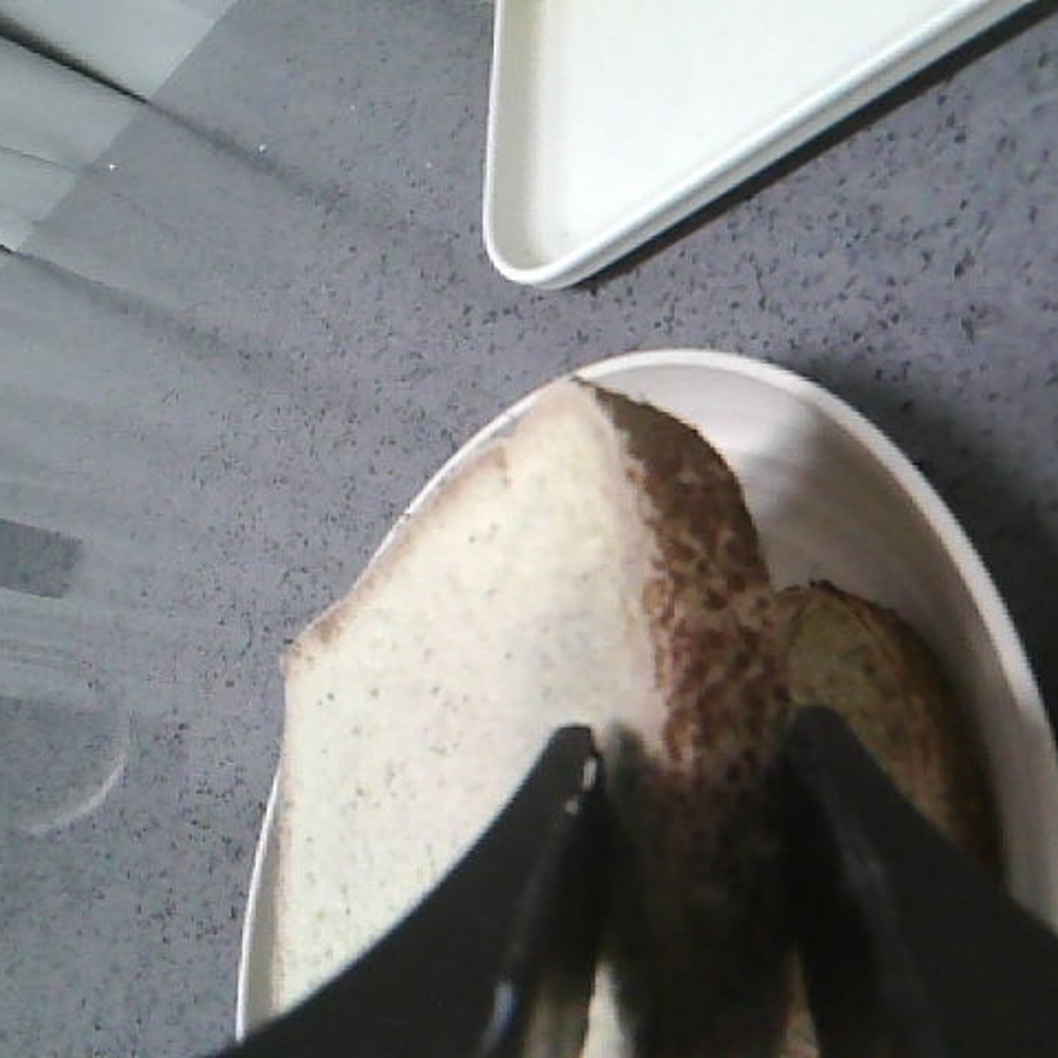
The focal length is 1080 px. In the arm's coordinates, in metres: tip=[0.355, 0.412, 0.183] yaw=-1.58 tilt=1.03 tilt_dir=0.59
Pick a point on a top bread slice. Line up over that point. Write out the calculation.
Top bread slice: pixel (571, 578)
Where the gripper would land: (713, 801)
Offset right in the picture ≈ -0.011 m
Offset up in the picture ≈ 0.026 m
Picture right, in the arm's axes = (cos(yaw), sin(yaw)) = (cos(-1.58), sin(-1.58)) = (-0.009, -1.000)
Picture up, in the arm's axes = (-sin(yaw), cos(yaw)) = (1.000, -0.009)
Move = offset right * picture right + offset up * picture up = -0.011 * (-0.009, -1.000) + 0.026 * (1.000, -0.009) = (0.026, 0.011) m
New position = tip + move = (0.355, 0.412) + (0.026, 0.011) = (0.381, 0.423) m
Length of the move = sqrt(0.026^2 + 0.011^2) = 0.028 m
Lined up before the move (within 0.02 m)? 0.028 >= 0.02, so no
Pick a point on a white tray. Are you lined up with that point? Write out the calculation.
White tray: pixel (635, 109)
Where the gripper would land: (713, 801)
Offset right in the picture ≈ -0.079 m
Offset up in the picture ≈ 0.196 m
Picture right, in the arm's axes = (cos(yaw), sin(yaw)) = (cos(-1.58), sin(-1.58)) = (-0.009, -1.000)
Picture up, in the arm's axes = (-sin(yaw), cos(yaw)) = (1.000, -0.009)
Move = offset right * picture right + offset up * picture up = -0.079 * (-0.009, -1.000) + 0.196 * (1.000, -0.009) = (0.197, 0.077) m
New position = tip + move = (0.355, 0.412) + (0.197, 0.077) = (0.552, 0.489) m
Length of the move = sqrt(0.197^2 + 0.077^2) = 0.212 m
Lined up (within 0.02 m)? 0.212 >= 0.02, so no
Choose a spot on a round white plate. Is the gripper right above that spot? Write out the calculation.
Round white plate: pixel (847, 516)
Where the gripper would land: (713, 801)
Offset right in the picture ≈ -0.014 m, after correcting for the viewing angle (in raw pixels, the point is right of the landing spot)
Offset up in the picture ≈ 0.054 m
Picture right, in the arm's axes = (cos(yaw), sin(yaw)) = (cos(-1.58), sin(-1.58)) = (-0.009, -1.000)
Picture up, in the arm's axes = (-sin(yaw), cos(yaw)) = (1.000, -0.009)
Move = offset right * picture right + offset up * picture up = -0.014 * (-0.009, -1.000) + 0.054 * (1.000, -0.009) = (0.054, 0.014) m
New position = tip + move = (0.355, 0.412) + (0.054, 0.014) = (0.409, 0.426) m
Length of the move = sqrt(0.054^2 + 0.014^2) = 0.056 m
Lined up (within 0.02 m)? 0.056 >= 0.02, so no
